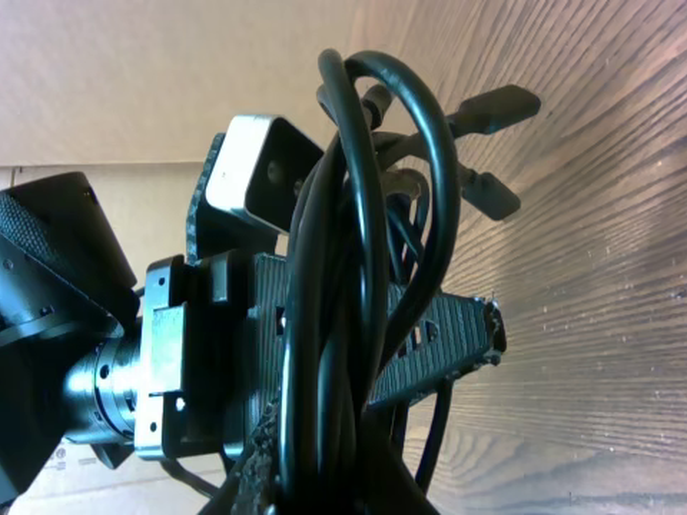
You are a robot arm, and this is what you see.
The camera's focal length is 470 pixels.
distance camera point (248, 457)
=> ~0.069 m.
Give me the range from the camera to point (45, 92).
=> ~0.698 m.
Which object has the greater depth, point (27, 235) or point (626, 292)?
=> Point (626, 292).
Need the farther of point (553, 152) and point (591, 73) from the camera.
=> Point (553, 152).
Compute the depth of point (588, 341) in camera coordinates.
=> ~0.247 m.
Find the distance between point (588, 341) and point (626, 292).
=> ~0.040 m.
